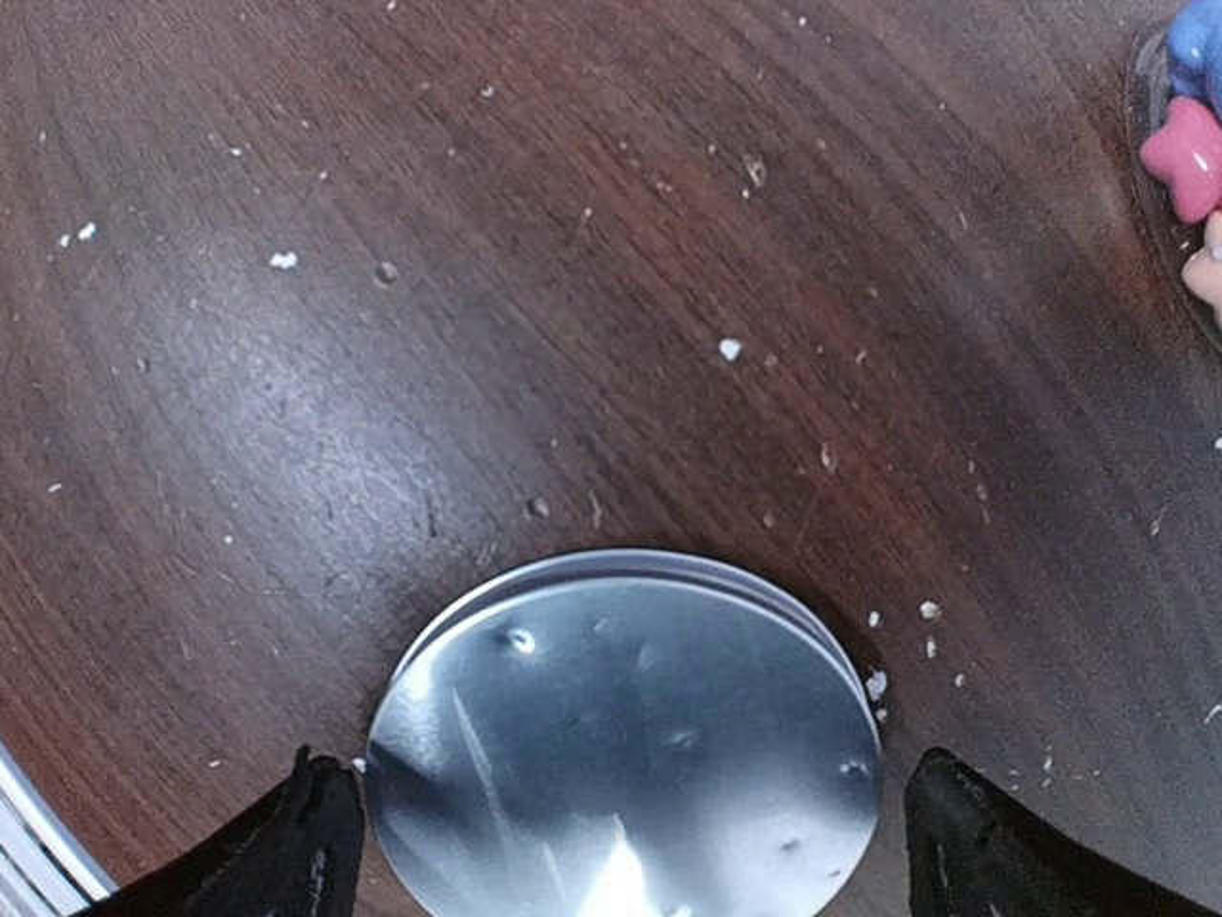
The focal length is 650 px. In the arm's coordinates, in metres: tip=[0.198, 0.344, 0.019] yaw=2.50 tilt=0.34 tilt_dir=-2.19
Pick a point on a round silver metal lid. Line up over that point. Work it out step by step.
Round silver metal lid: at (621, 734)
Where the gripper would land: (631, 801)
Error right in the picture ≈ -0.001 m
Error up in the picture ≈ 0.014 m
Picture right, in the arm's axes = (cos(yaw), sin(yaw)) = (cos(2.50), sin(2.50)) = (-0.801, 0.598)
Picture up, in the arm's axes = (-sin(yaw), cos(yaw)) = (-0.598, -0.801)
Move = error right × picture right + error up × picture up = -0.001 × (-0.801, 0.598) + 0.014 × (-0.598, -0.801) = (-0.008, -0.012) m
Goal = tip + move = (0.198, 0.344) + (-0.008, -0.012) = (0.190, 0.332) m
Length of the move = √((-0.008)² + (-0.012)²) = 0.014 m
Lined up already (within 0.02 m)? 0.014 < 0.02, so yes
